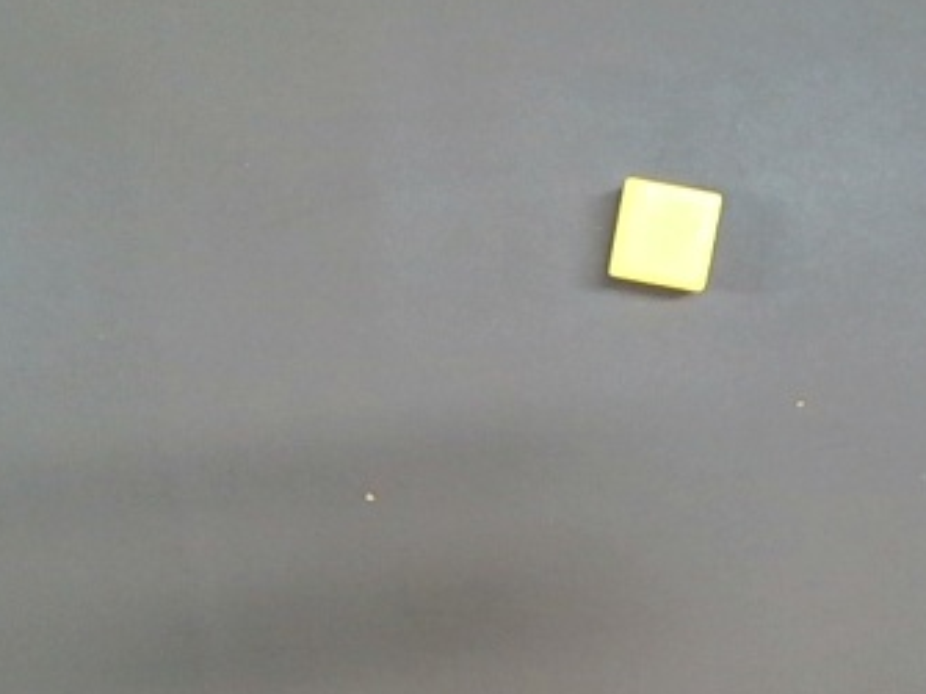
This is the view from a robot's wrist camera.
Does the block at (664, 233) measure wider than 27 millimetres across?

Yes

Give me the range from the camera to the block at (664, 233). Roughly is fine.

54 centimetres

